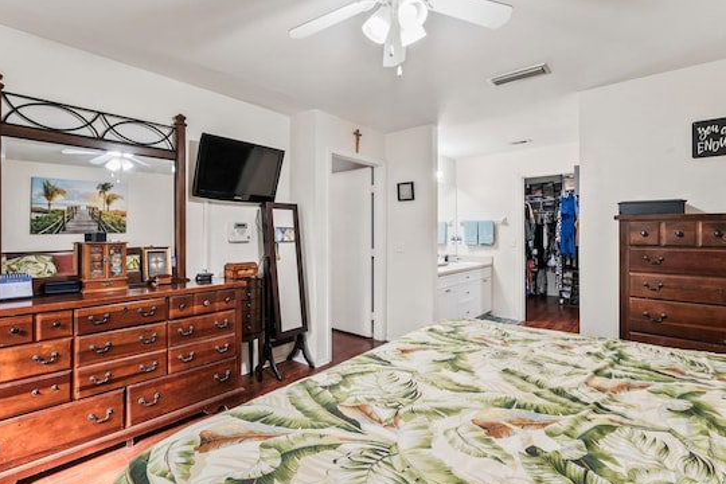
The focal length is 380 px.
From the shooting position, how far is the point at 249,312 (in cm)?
313

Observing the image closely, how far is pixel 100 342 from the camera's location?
2.02 m

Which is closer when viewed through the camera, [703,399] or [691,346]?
[703,399]

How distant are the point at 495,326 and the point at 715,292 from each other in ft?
4.33

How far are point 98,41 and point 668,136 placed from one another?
3.95 meters

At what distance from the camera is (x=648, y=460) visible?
0.89m

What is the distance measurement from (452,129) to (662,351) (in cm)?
322

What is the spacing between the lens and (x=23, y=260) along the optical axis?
6.89ft

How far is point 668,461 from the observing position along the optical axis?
2.90 ft

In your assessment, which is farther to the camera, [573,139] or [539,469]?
[573,139]

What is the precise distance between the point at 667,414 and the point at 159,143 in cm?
313

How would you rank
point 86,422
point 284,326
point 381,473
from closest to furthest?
point 381,473
point 86,422
point 284,326

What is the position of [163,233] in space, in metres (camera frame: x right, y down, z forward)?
(-1.51, -0.07, 2.75)

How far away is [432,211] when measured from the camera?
164 inches

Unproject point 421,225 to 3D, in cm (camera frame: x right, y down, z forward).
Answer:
(63, -19, 424)

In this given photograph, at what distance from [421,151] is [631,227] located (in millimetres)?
2232

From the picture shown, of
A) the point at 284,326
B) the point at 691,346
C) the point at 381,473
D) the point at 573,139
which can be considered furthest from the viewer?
the point at 573,139

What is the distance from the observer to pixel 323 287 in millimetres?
3708

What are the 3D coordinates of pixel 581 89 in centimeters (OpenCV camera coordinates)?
(178, -125, 320)

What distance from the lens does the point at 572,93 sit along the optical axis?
329cm

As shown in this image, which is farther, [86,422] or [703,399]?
[86,422]

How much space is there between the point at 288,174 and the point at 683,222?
3.06m

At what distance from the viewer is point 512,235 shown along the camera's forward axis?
18.0 feet
